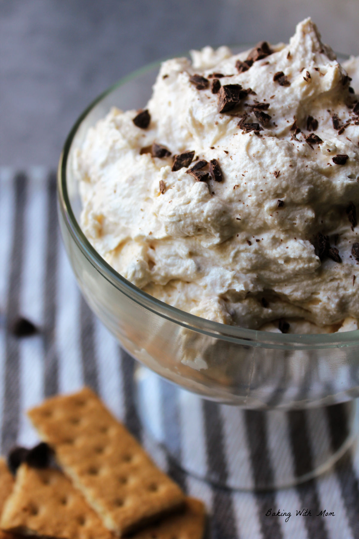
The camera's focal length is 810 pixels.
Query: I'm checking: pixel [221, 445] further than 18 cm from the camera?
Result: yes
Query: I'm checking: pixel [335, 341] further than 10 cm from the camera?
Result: yes
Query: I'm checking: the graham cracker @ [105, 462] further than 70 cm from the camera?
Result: no
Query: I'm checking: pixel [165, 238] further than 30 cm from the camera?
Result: no
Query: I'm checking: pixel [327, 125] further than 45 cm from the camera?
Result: no
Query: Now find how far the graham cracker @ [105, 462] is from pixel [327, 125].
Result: 13.9 cm
